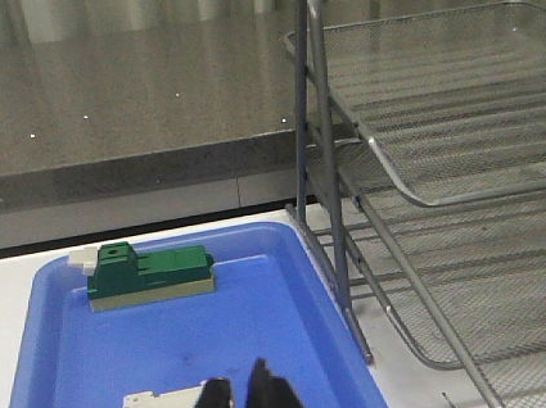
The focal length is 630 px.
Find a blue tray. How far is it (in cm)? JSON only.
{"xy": [271, 311], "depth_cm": 56.4}
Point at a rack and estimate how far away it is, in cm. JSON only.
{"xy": [495, 163], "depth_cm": 42.4}
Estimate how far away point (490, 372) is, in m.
0.476
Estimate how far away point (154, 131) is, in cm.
71.8
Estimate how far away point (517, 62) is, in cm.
57.8
